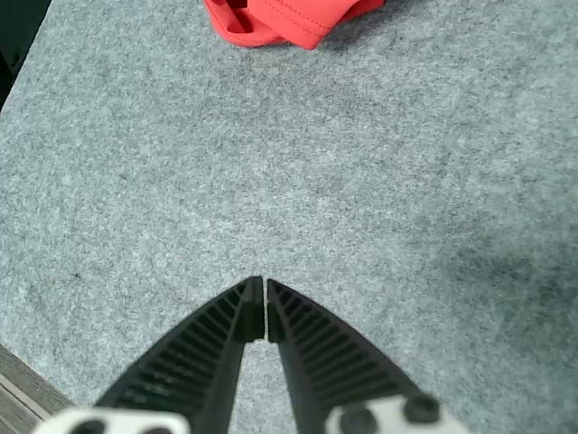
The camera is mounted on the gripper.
Q: Point (x=484, y=221) and point (x=15, y=250): which of them is farther from the lens?
A) point (x=15, y=250) B) point (x=484, y=221)
A: A
Q: Depth of point (x=192, y=343) from the viewer?
A) 10cm B) 5cm
A: A
Q: Does point (x=327, y=46) lie beyond 10cm of the camera?
A) Yes B) No
A: A
Q: Of the two, point (x=499, y=259) and point (x=312, y=119), which one is farther back?
A) point (x=499, y=259) B) point (x=312, y=119)
A: B
Q: What distance is point (x=224, y=260) from the camera at?
A) 56cm B) 39cm C) 27cm D) 80cm
A: C
Q: In the actual world, point (x=499, y=259) is how far from point (x=192, y=343)?
A) 18cm B) 10cm
A: A
